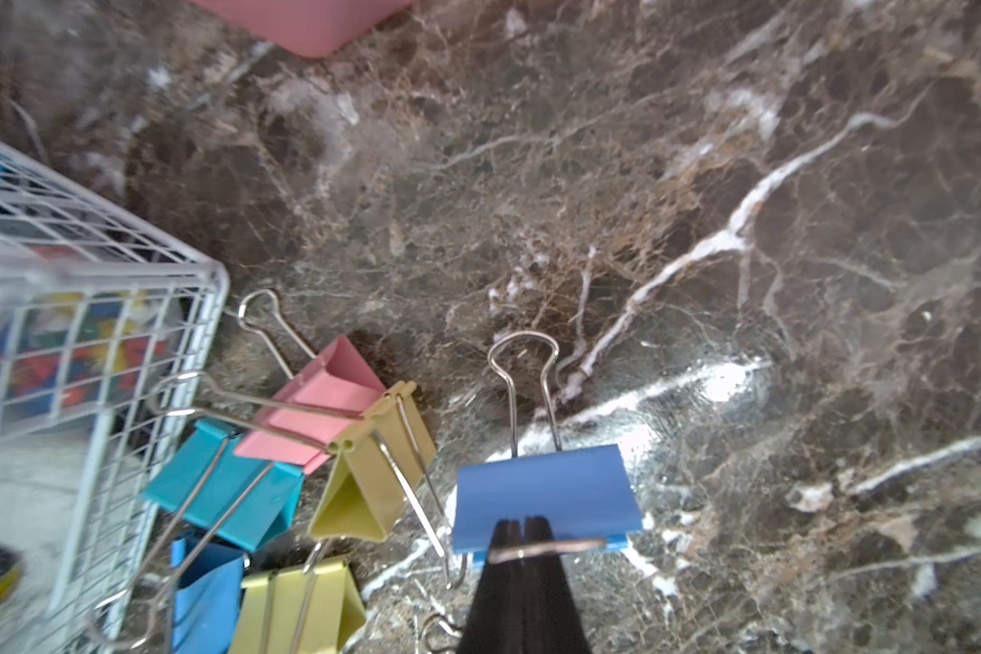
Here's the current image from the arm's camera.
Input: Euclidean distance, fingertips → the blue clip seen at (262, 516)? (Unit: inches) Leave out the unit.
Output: 5
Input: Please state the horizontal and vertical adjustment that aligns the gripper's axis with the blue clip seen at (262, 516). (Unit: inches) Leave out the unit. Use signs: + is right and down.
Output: -4, 2
